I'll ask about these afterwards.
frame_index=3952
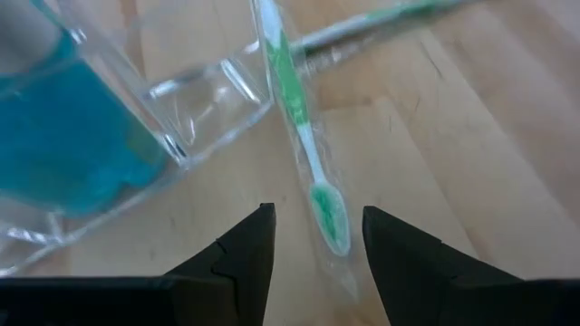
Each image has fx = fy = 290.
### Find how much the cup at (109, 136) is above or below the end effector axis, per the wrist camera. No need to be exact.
Up: 3 cm.

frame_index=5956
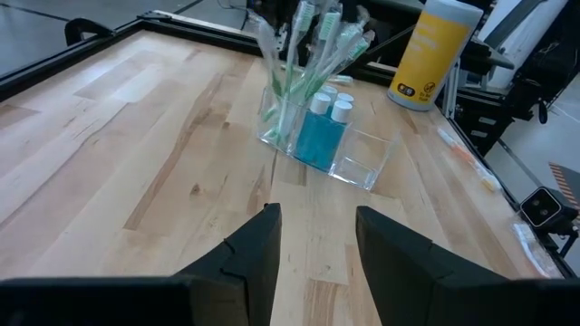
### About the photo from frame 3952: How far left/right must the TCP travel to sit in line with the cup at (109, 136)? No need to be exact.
Left: 8 cm.

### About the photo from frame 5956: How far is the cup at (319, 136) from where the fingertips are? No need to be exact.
23 cm.

